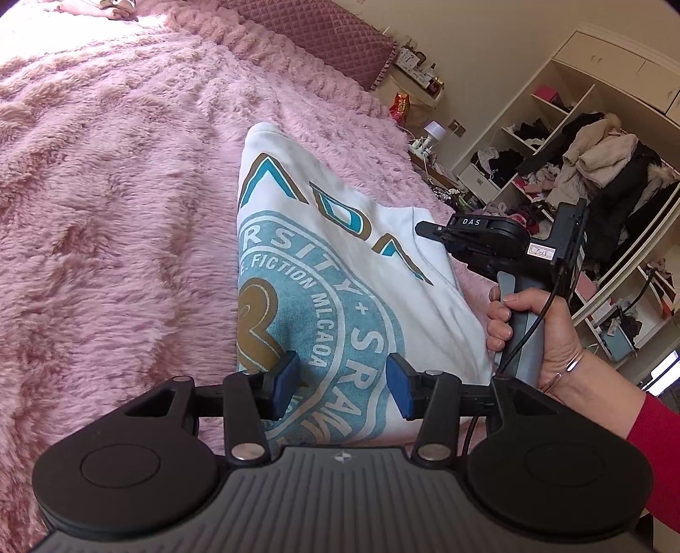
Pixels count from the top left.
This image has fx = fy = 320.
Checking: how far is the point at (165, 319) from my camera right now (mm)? 142 mm.
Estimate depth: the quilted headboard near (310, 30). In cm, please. 132.3 cm.
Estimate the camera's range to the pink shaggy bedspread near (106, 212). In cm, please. 16.1 cm.
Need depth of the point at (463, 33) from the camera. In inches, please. 65.1 in.
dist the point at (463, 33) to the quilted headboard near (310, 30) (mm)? 1193 mm.
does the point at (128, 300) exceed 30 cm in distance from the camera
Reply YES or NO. NO.
